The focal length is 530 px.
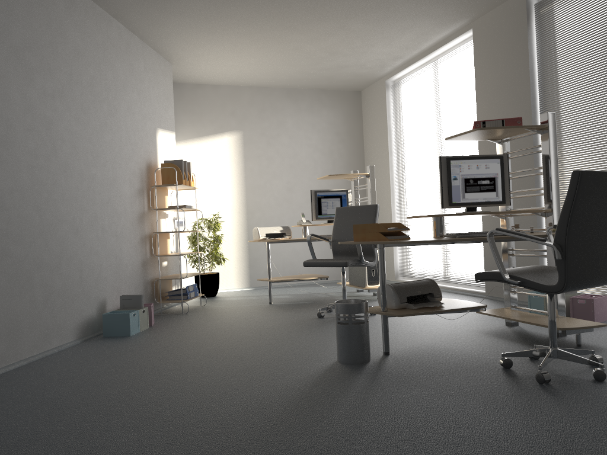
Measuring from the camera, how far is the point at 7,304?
11.4ft

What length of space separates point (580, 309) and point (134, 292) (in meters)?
4.05

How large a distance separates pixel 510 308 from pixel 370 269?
2088 mm

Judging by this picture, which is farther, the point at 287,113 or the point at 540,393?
the point at 287,113

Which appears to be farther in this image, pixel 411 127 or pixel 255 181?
pixel 255 181

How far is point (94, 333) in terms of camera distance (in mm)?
4499

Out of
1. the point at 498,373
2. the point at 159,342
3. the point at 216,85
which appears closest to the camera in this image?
the point at 498,373

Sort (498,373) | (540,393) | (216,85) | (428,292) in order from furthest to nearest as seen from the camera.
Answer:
1. (216,85)
2. (428,292)
3. (498,373)
4. (540,393)

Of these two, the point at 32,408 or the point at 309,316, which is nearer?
the point at 32,408

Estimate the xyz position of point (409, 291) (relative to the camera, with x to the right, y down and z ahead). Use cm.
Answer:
(70, 42, 347)

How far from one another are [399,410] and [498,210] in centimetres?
360

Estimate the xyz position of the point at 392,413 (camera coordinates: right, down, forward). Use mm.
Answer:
(389, 819, 2310)

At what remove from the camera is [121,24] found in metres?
5.31

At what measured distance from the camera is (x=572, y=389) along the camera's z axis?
252 cm

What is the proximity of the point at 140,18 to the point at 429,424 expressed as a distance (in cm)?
468

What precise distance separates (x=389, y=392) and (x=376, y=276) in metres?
3.44

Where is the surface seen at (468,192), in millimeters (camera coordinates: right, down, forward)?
(1183, -253, 3767)

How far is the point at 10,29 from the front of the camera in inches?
144

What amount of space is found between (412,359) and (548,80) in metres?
3.12

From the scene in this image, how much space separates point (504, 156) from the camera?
381cm

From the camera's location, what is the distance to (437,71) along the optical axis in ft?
21.3

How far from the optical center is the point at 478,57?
221 inches

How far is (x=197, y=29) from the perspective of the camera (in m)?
5.54
